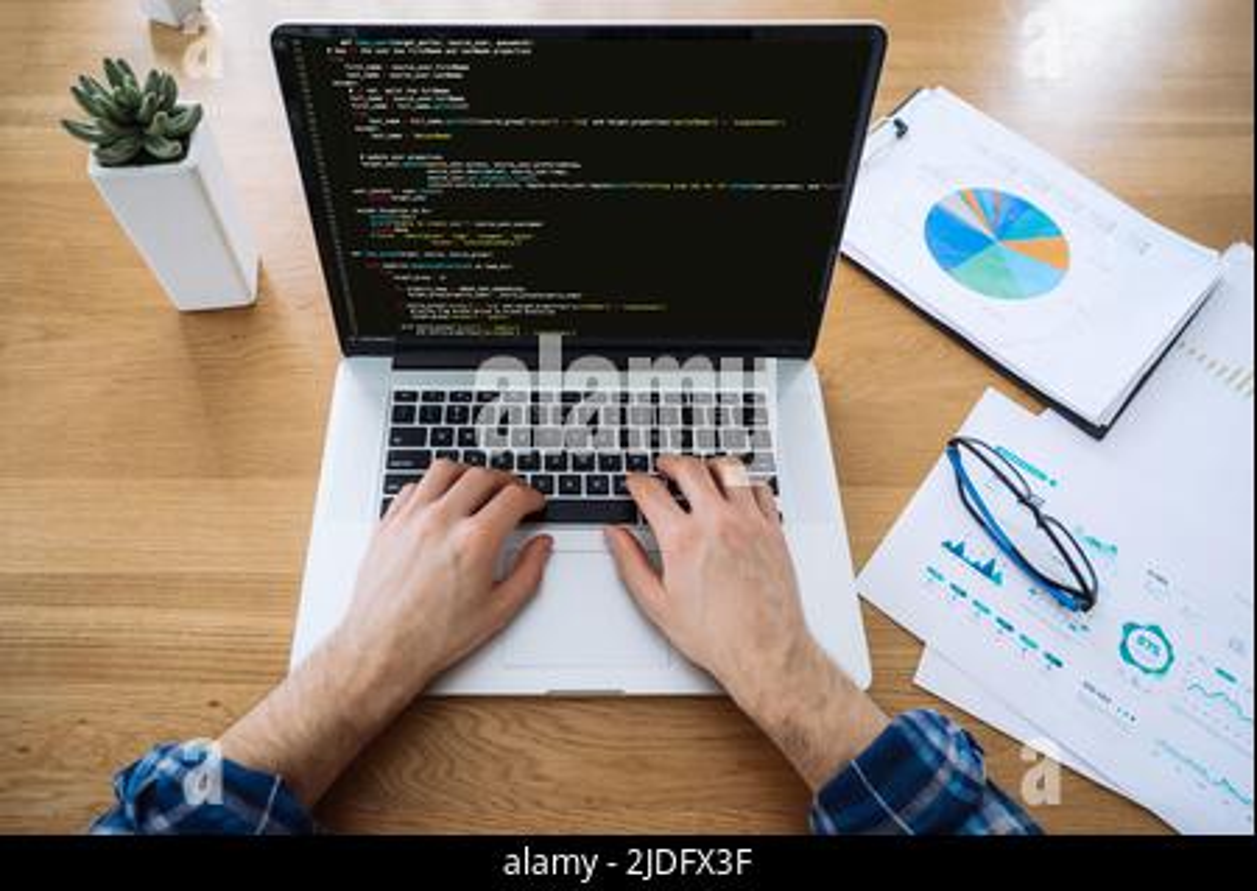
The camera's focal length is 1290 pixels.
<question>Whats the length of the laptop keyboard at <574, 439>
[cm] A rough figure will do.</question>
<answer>26 centimetres.</answer>
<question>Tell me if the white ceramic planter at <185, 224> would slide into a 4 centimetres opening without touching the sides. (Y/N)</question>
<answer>N.</answer>
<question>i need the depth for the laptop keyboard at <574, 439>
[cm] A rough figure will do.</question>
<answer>87 centimetres.</answer>
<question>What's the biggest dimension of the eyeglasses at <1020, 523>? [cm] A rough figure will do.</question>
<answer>14 centimetres.</answer>
